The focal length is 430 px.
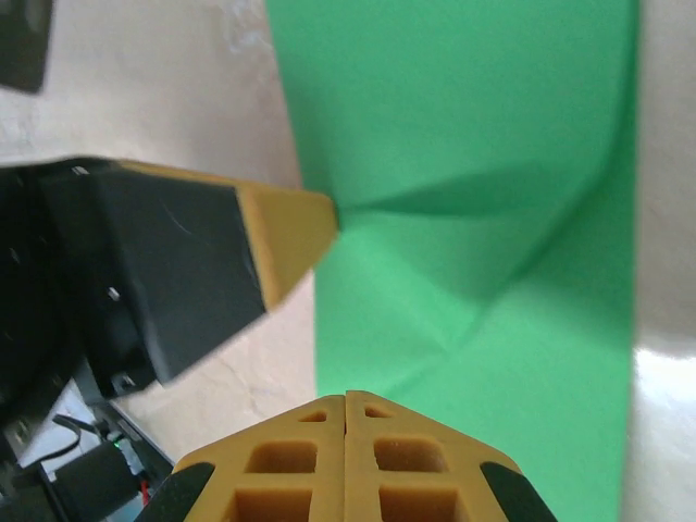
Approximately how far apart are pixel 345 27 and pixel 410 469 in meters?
0.112

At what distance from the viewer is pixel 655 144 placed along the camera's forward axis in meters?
0.082

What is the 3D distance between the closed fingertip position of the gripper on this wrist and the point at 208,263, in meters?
0.051

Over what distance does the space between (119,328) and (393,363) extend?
8.6 centimetres

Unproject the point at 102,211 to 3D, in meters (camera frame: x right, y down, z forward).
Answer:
(-0.059, -0.011, 0.103)

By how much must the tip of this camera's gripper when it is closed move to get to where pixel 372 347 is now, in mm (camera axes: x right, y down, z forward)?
(9, -2, 59)

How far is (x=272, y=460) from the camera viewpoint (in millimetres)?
73

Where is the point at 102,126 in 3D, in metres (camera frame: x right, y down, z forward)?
(-0.142, -0.077, 0.249)

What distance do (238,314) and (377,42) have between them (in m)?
0.082

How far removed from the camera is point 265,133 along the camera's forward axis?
155mm

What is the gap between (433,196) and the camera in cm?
11.7

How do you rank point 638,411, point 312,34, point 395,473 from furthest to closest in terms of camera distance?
point 312,34
point 638,411
point 395,473

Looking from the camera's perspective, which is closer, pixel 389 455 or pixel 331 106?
pixel 389 455

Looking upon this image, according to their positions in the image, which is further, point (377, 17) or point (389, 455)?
point (377, 17)

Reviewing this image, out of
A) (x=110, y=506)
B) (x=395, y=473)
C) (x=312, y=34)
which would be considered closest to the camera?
(x=395, y=473)

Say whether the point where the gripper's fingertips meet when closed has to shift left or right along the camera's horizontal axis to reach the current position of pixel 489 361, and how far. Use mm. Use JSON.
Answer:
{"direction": "right", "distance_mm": 40}

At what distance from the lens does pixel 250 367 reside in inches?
8.64

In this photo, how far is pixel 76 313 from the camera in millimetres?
108

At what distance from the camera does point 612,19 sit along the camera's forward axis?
0.262 ft

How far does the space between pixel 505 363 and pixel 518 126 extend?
0.207 ft

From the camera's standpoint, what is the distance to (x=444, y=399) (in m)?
0.138

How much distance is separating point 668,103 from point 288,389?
0.175 metres

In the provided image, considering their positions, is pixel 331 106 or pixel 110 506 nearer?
pixel 331 106

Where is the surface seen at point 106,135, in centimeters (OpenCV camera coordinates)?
(-14.1, -7.2, 25.0)

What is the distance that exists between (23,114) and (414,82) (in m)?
0.376

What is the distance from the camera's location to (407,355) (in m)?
0.142

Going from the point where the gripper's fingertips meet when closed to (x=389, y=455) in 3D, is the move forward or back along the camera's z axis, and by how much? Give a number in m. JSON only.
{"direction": "back", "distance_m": 0.021}
